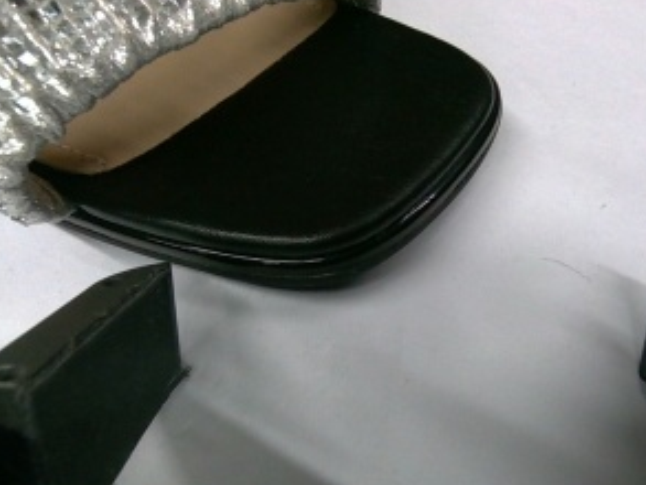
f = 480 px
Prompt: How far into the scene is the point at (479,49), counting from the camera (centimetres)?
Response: About 13.5 cm.

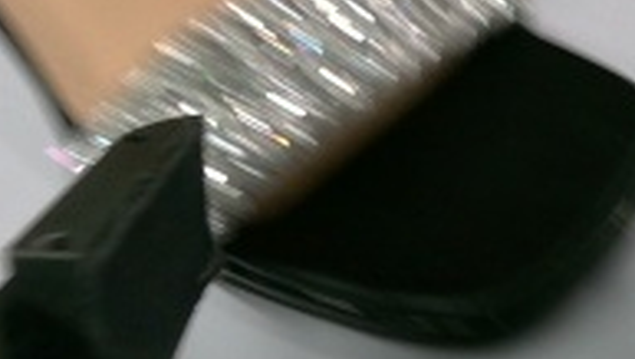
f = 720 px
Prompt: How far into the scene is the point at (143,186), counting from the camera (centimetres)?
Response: About 8.1 cm.

